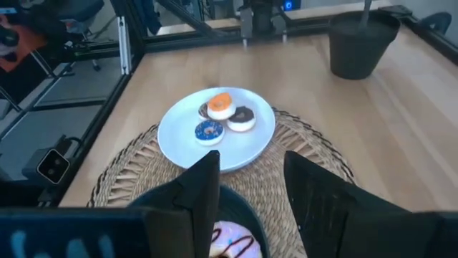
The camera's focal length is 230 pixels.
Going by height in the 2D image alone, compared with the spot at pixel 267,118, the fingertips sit lower.
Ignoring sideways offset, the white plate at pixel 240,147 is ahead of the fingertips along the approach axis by 0.242 m.
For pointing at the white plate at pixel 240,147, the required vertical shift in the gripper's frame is down.
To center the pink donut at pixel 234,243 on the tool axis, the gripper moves 0.005 m to the left and 0.136 m down.
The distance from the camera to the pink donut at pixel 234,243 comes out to 0.237 m.
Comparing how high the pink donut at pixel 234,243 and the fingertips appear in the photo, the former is lower.
